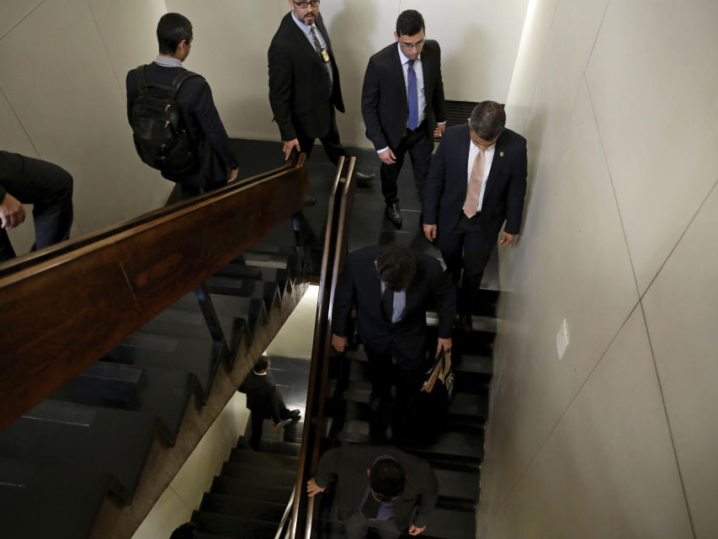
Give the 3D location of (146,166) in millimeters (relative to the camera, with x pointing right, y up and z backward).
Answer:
(-2172, 1052, -4572)

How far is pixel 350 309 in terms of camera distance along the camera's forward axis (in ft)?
10.6

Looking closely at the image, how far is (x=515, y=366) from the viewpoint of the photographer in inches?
123

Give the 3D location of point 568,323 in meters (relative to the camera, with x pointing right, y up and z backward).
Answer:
(1.00, -0.26, -2.14)

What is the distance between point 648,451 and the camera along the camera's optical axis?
53.7 inches

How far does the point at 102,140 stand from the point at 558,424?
4.09 metres

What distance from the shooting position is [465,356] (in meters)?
4.07

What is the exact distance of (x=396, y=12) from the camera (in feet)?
15.0

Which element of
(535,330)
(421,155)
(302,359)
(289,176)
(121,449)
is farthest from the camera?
(302,359)

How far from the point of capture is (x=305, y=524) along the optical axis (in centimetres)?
338

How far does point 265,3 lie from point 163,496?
211 inches

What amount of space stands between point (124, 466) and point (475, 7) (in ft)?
15.9

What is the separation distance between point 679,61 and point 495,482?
2916mm

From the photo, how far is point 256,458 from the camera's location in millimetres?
6849

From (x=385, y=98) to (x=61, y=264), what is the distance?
9.47 ft

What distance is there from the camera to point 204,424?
267cm

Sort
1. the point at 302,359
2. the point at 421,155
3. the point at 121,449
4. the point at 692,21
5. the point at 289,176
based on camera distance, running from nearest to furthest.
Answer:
the point at 692,21 → the point at 121,449 → the point at 289,176 → the point at 421,155 → the point at 302,359

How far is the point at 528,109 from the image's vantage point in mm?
3628

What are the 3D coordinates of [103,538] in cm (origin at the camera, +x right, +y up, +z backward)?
(-106, -112, -187)

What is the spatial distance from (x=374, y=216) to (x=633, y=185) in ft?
10.5

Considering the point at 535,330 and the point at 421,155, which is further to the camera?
the point at 421,155

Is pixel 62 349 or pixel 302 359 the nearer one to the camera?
pixel 62 349

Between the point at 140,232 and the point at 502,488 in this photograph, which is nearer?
the point at 140,232
